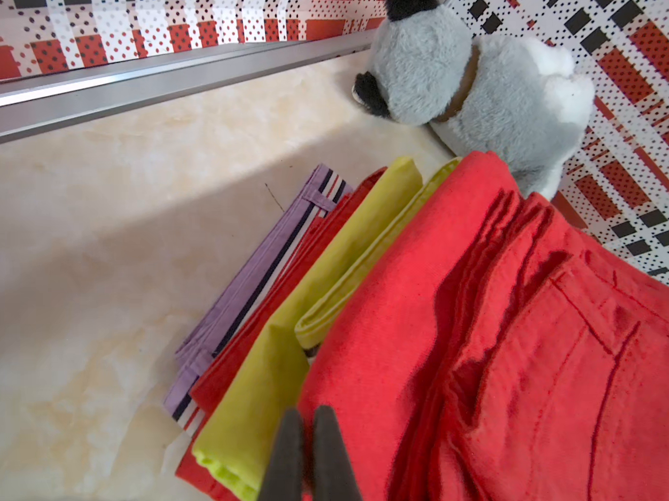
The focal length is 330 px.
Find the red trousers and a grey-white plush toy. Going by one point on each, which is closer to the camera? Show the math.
Red trousers: at (542, 395), depth ≈ 15.7 cm
Grey-white plush toy: at (497, 91), depth ≈ 32.5 cm
Compare the depths: 15.7 < 32.5
Answer: red trousers
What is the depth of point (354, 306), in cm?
14.3
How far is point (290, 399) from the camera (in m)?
0.149
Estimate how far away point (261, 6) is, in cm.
35.8
